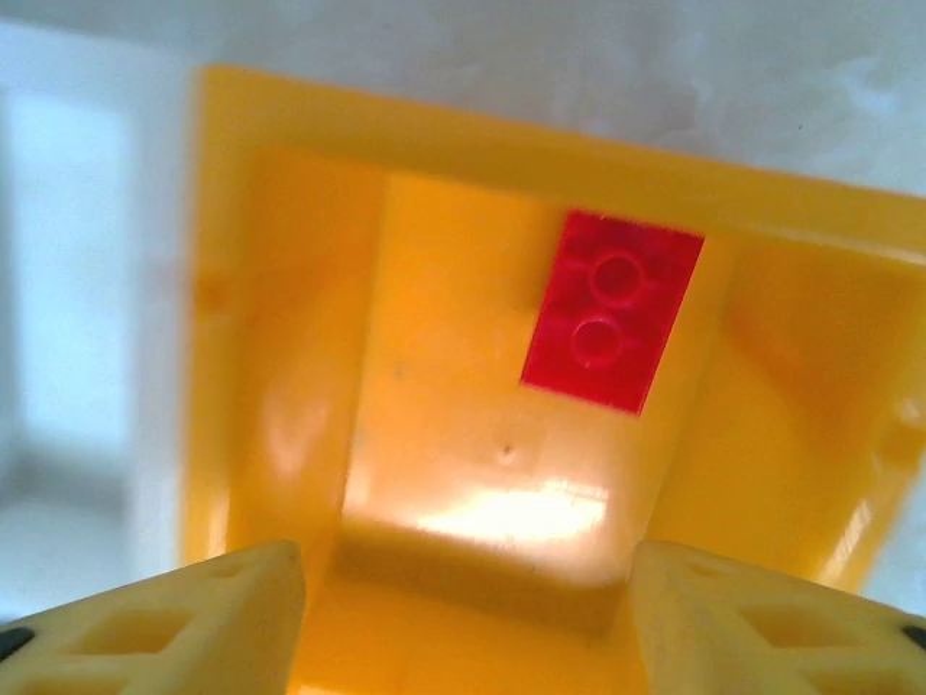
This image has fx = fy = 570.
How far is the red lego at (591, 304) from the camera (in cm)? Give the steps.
Actual size ≈ 3.0 cm
Endpoints: (545, 291), (671, 327)
Size in pixels = sqrt((671 - 545)^2 + (327 - 291)^2) = 131 px
Depth = focal length * actual size / size in pixels = 570 * 3.0 / 131 = 13.1 cm
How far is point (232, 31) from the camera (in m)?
0.154
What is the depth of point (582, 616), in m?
0.194
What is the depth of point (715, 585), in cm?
7.4
